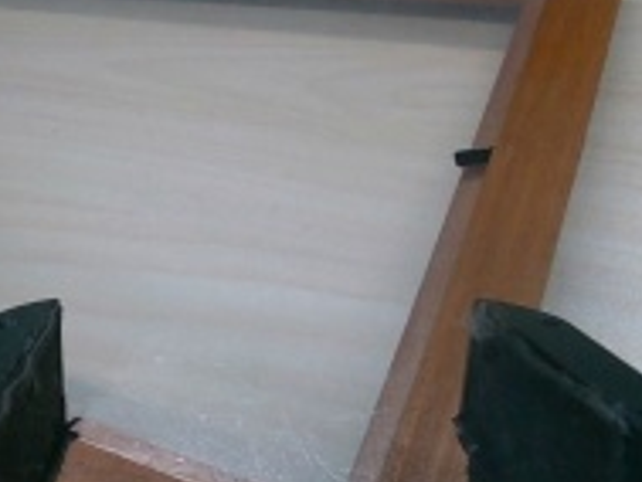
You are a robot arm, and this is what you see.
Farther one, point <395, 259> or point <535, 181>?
point <395, 259>
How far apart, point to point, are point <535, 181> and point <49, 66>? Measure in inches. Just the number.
6.9
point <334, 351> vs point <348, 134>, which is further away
point <348, 134>
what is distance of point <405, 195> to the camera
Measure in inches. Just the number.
8.1
